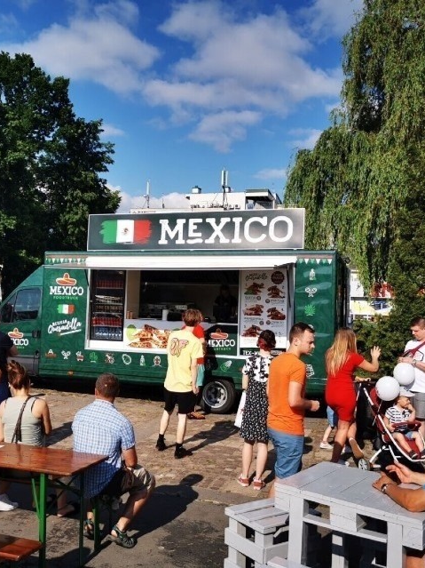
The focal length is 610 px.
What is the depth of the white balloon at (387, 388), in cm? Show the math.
Opposite edges: (387, 375), (387, 401)
Real size ≈ 27.7 cm
Apparent size = 401 - 375 = 26 px
Depth = focal length · real size / apparent size = 610 · 27.7 / 26 = 649.9 cm
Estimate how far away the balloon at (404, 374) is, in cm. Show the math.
Opposite edges: (404, 362), (404, 386)
Real size ≈ 28.0 cm
Apparent size = 386 - 362 = 24 px
Depth = focal length · real size / apparent size = 610 · 28.0 / 24 = 711.7 cm
